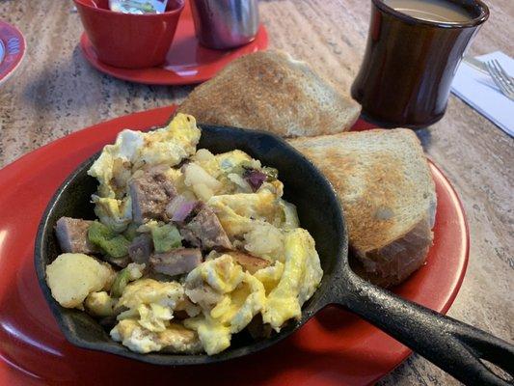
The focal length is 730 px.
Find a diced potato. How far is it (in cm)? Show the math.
Pixel: (77, 278)
Edge pixels: (48, 284), (113, 270)
Size in pixels = sqrt((113 - 48)^2 + (284 - 270)^2) = 66 px
True size: about 3.3 cm
Distance = focal length * true size / size in pixels = 730 * 3.3 / 66 = 36.5 cm
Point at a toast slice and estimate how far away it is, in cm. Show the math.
Pixel: (271, 97)
Edge pixels: (192, 92), (360, 107)
Size in pixels = sqrt((360 - 192)^2 + (107 - 92)^2) = 169 px
True size: about 12.2 cm
Distance = focal length * true size / size in pixels = 730 * 12.2 / 169 = 52.7 cm
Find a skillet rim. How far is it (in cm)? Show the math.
Pixel: (193, 358)
Edge pixels: (42, 291), (346, 245)
Size in pixels = sqrt((346 - 42)^2 + (291 - 245)^2) = 307 px
True size: about 14.9 cm
Distance = focal length * true size / size in pixels = 730 * 14.9 / 307 = 35.4 cm
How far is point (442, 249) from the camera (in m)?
0.431
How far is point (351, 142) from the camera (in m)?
0.499
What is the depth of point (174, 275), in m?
0.373
